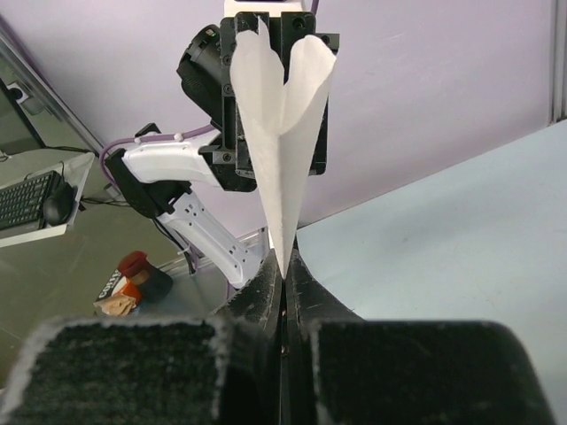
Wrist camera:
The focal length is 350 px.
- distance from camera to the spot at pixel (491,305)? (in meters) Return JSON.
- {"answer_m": 0.566}
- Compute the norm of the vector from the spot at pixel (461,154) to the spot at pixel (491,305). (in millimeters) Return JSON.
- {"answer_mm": 472}
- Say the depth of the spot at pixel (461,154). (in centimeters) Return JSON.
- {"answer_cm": 90.3}
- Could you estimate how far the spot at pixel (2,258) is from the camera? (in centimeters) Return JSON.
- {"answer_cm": 220.7}
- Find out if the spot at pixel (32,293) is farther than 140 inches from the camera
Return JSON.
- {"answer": false}
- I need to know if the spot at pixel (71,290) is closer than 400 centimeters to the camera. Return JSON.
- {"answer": true}
